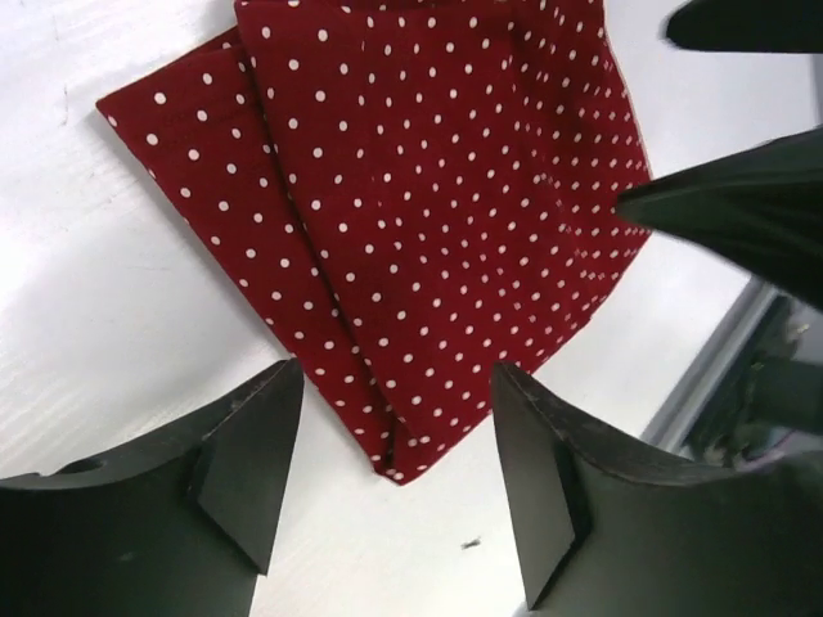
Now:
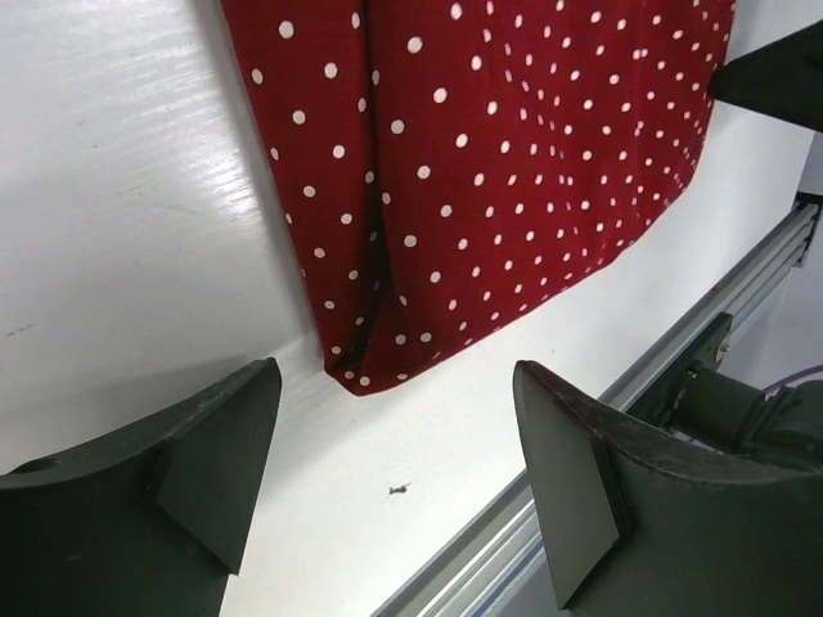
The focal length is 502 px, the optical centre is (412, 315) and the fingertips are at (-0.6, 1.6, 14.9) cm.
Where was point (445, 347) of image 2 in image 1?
[447, 439]
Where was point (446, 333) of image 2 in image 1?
[445, 427]
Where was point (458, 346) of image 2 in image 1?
[458, 435]
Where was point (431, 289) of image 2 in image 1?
[416, 406]
